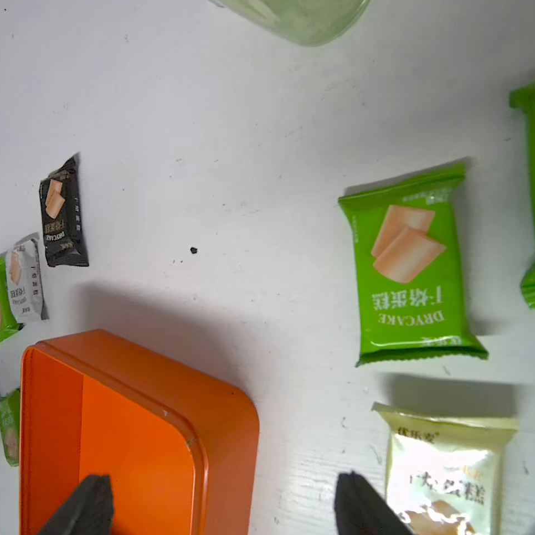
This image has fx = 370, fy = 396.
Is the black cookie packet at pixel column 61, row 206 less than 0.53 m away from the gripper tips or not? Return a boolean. True
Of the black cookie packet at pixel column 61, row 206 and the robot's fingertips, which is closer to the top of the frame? The black cookie packet at pixel column 61, row 206
